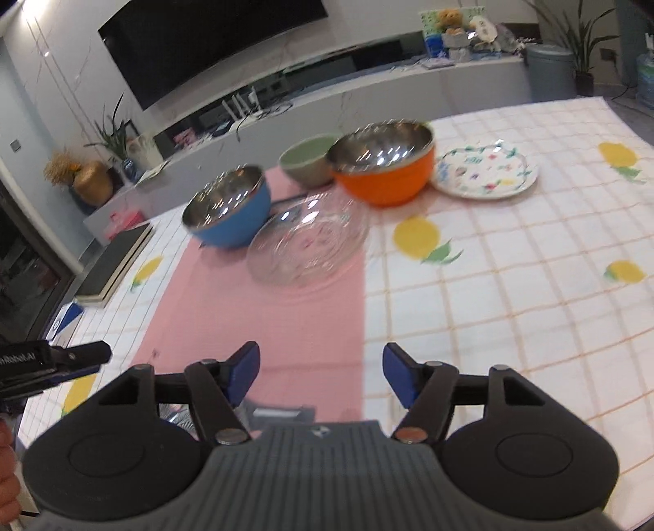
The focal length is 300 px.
the spot at (97, 303) depth value ... 46.6 cm
the spot at (350, 14) distance to camera ... 111.4 cm
camera-to-spot at (469, 415) distance ... 16.5 cm
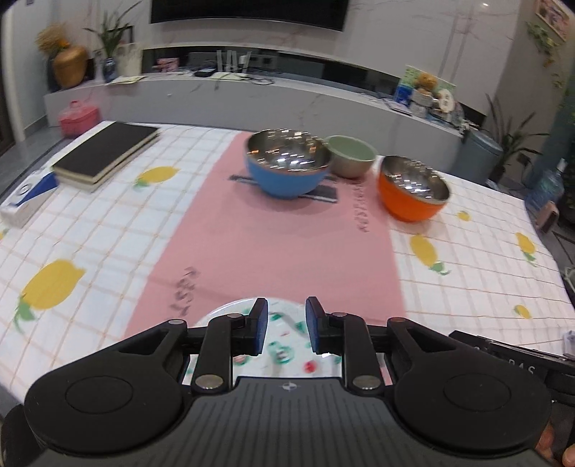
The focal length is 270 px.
the spot at (133, 325) depth value ... 22.3 cm
the spot at (353, 179) distance to camera ... 46.5 cm
camera-to-spot at (293, 94) distance ... 131.7 cm
